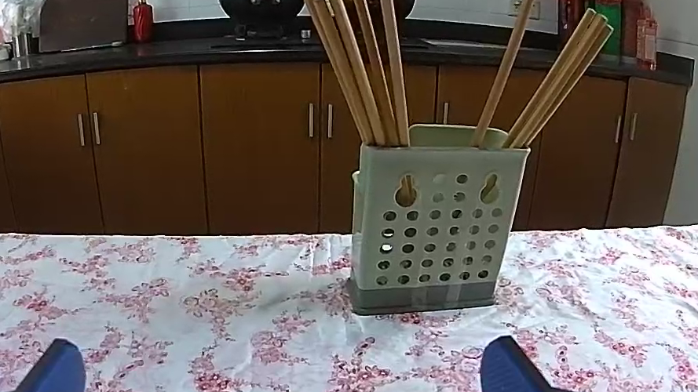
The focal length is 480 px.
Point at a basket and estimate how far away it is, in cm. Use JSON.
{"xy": [433, 204], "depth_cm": 33.6}
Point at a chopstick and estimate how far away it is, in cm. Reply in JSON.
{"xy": [316, 5], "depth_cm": 26.0}
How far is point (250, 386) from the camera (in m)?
0.30
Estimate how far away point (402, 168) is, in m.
0.32
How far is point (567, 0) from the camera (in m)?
1.67
